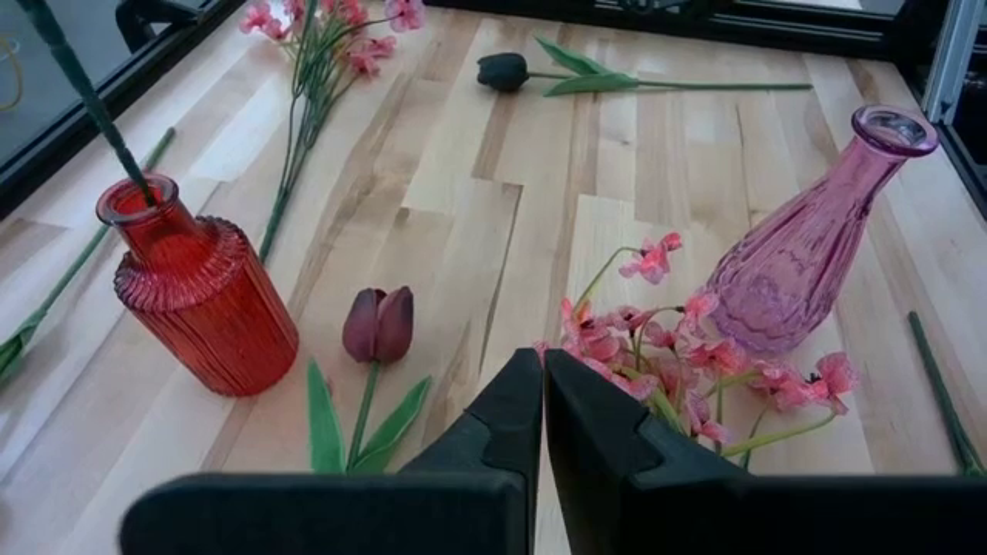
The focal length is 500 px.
Prompt: If the photo were rotated 90 degrees clockwise, which would be further left: the dark bud near column 501, row 76 or the long green leaf near column 381, row 446?
Response: the long green leaf

Prompt: Which would be the incorrect pick if the instruction was 'take the one on the left in this view', the vase near column 193, row 287 or the dark bud near column 501, row 76?
Response: the dark bud

Prompt: If the vase near column 193, row 287 drifted to the right in the image and the long green leaf near column 381, row 446 didn't move, would the two get closer horizontally?
Response: yes

Prompt: Scanning this photo from bottom to top, which do you reach first, the vase near column 193, row 287 or the dark bud near column 501, row 76?
Response: the vase

